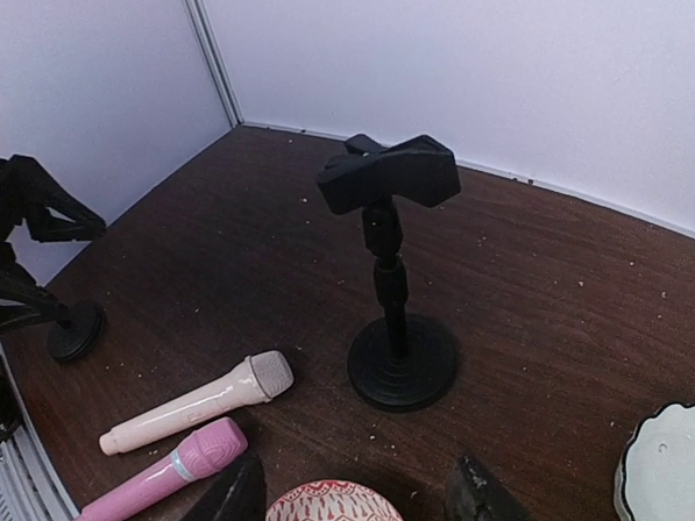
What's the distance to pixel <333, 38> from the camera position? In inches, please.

It's about 24.1in away.

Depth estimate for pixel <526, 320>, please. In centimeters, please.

It's roughly 39.1cm from the lens.

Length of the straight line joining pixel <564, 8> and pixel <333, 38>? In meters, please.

~0.387m

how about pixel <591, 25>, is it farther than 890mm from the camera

no

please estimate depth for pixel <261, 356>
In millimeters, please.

Estimated at 371mm.

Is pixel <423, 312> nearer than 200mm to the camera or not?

no

